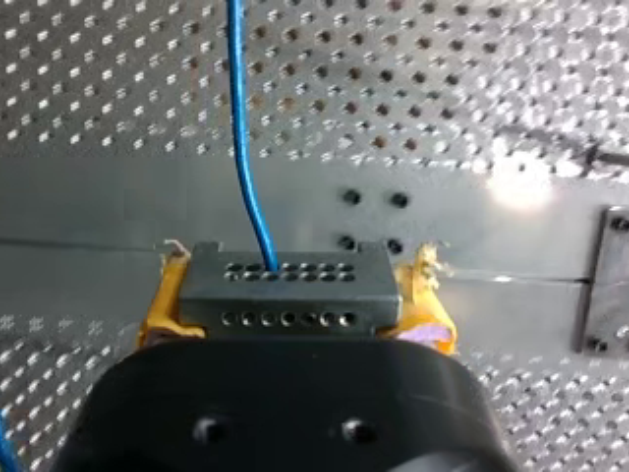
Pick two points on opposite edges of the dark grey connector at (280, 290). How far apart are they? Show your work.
Physical size ≈ 4.2 cm
Opposite edges: (179, 290), (398, 290)
Apparent size = 398 - 179 = 219 px
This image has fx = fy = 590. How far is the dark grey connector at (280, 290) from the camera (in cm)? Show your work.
Distance from the camera = focal length × physical size / apparent size = 590 × 4.2 / 219 = 11.3 cm
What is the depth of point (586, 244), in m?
0.381
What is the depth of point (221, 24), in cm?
35.6
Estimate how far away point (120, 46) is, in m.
0.360
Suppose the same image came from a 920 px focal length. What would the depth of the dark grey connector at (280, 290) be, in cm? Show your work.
Distance from the camera = focal length × physical size / apparent size = 920 × 4.2 / 219 = 17.6 cm
